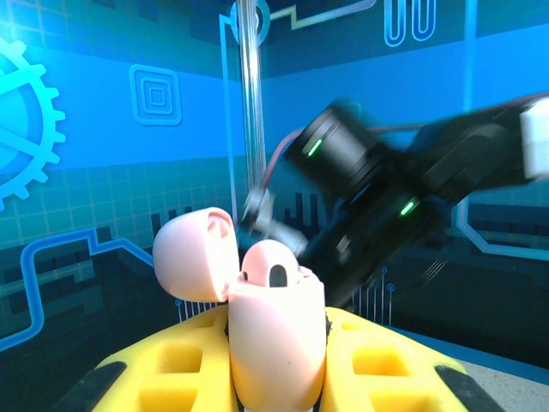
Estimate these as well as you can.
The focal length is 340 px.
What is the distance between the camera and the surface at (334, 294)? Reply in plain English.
The surface at (334, 294) lies at roughly 26.4 centimetres from the camera.
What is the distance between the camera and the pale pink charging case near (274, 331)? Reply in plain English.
The pale pink charging case near (274, 331) lies at roughly 6.0 centimetres from the camera.
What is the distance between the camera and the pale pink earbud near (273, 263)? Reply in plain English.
The pale pink earbud near (273, 263) lies at roughly 6.7 centimetres from the camera.
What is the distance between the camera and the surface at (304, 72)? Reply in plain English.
The surface at (304, 72) lies at roughly 80.2 centimetres from the camera.
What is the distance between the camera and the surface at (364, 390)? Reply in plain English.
The surface at (364, 390) lies at roughly 5.4 centimetres from the camera.
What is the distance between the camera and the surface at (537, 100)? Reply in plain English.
The surface at (537, 100) lies at roughly 22.8 centimetres from the camera.
